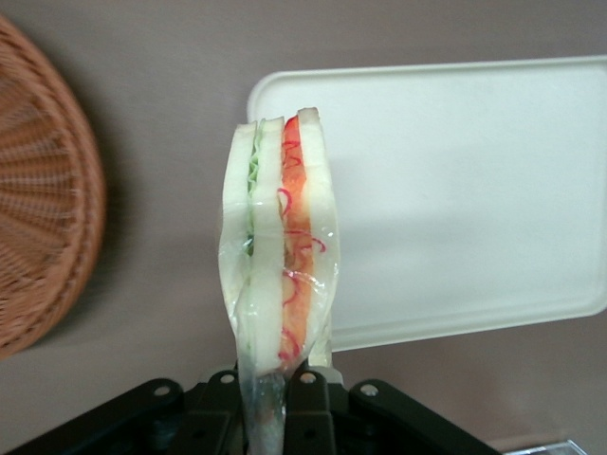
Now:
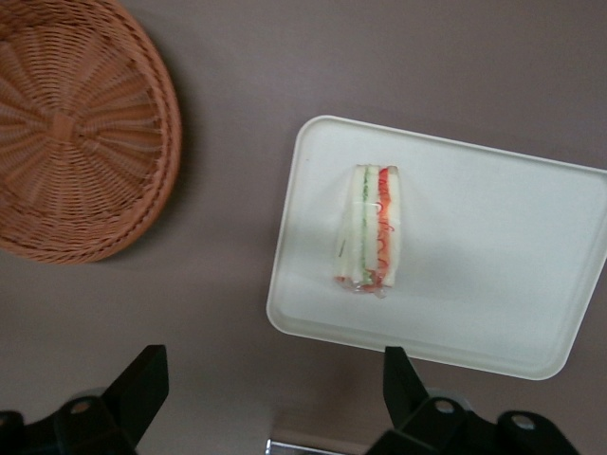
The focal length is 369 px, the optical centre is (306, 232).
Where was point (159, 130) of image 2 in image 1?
[65, 149]
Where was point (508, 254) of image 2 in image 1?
[527, 182]
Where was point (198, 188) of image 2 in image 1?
[141, 211]
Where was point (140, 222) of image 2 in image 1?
[74, 275]
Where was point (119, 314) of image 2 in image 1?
[86, 403]
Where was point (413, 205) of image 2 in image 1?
[408, 156]
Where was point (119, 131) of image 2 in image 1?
[8, 164]
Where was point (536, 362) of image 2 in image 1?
[586, 293]
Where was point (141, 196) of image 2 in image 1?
[68, 243]
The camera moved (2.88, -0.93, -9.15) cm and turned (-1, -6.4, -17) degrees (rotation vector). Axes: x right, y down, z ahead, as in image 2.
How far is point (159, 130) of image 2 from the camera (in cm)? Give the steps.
Same point in image 1: (65, 149)
Lens distortion: small
Corrected for the turn = (65, 149) rotated by (1, 6.4, 17) degrees = (151, 90)
Disparity in y = 90 - 130 = -40 px
Pixels from centre = 90 - 232 = -142 px
Depth = (focal length · move down - pixels from centre · move ahead) / disparity = (369 · (-0.93) - (-142) · (-9.15)) / (-40) = (-343.17 - 1299.3) / (-40) = -1642.47 / (-40) = 41.1 cm
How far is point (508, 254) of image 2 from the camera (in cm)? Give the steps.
Same point in image 1: (527, 182)
Lens distortion: small
Corrected for the turn = (527, 182) rotated by (1, 6.4, 17) degrees = (594, 250)
Disparity in x = 594 - 508 = 86 px
Pixels from centre = 594 - 306 = 288 px
Depth = (focal length · move right - pixels from centre · move ahead) / disparity = (369 · 2.88 - 288 · (-9.15)) / 86 = (1062.72 - (-2635.2)) / 86 = 3697.92 / 86 = 43.0 cm
